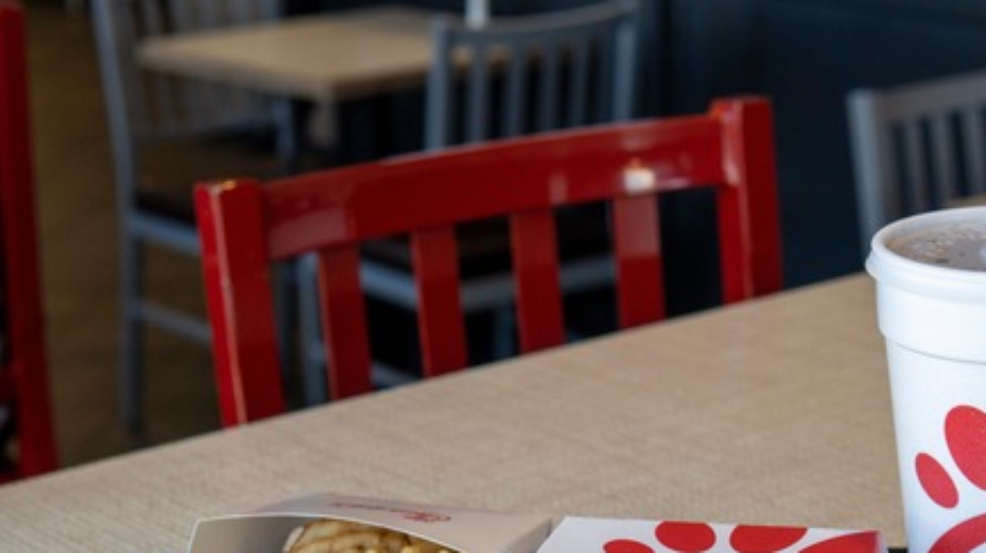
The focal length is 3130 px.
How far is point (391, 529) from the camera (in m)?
1.16
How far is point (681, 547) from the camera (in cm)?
111.6
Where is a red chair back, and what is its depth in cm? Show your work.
Location: (470, 198)
Opposite edges: (211, 293), (774, 175)
Size in the image = sqrt((774 - 211)**2 + (293 - 175)**2) = 575 px
Real size ~ 32.3 cm
Depth = focal length * real size / size in the image = 3130 * 32.3 / 575 = 175.8 cm
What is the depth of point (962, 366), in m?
1.11
